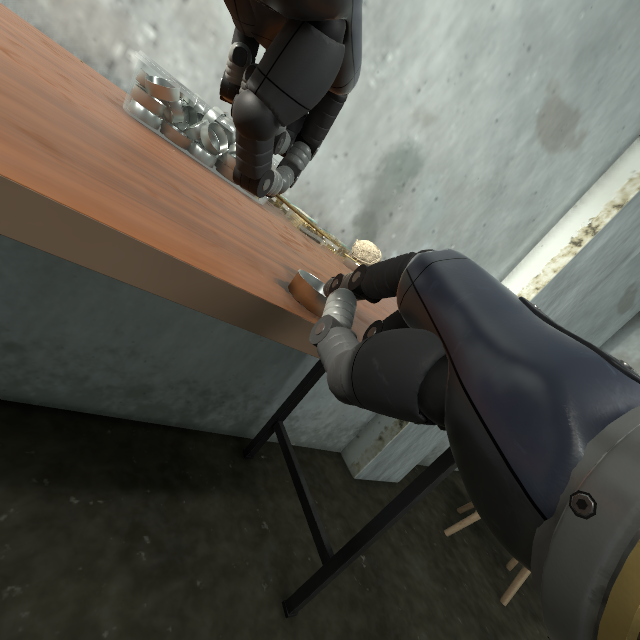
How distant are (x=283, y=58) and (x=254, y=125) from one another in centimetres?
2.9

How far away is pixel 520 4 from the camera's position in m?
0.763

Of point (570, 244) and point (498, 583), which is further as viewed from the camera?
point (498, 583)

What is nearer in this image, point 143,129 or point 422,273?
point 422,273

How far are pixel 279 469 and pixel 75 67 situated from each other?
1174mm

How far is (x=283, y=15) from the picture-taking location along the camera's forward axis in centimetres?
14.8

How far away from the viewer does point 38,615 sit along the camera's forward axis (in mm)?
579

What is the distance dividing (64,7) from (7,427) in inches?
32.31

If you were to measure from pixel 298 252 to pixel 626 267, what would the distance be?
6.288 ft

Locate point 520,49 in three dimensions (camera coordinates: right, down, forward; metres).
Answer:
(0.477, -0.643, 0.821)

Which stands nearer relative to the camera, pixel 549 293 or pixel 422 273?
pixel 422 273

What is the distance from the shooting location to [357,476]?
57.64 inches

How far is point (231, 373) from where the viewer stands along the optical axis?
3.439 feet

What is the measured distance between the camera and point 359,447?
1.497 m

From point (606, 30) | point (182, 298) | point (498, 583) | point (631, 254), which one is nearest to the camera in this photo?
point (182, 298)

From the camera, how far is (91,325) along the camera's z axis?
31.48 inches

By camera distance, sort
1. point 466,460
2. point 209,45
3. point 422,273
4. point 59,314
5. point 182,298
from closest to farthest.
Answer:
point 466,460, point 422,273, point 182,298, point 209,45, point 59,314

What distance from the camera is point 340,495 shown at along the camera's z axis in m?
1.328

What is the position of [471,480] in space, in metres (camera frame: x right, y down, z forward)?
(0.035, 0.037, 0.079)

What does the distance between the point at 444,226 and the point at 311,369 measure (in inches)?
23.44

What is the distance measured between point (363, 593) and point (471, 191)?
4.045 ft

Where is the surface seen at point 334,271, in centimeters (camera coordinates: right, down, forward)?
(1.9, -6.4, 45.5)

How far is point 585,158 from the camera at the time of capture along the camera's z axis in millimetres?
1110
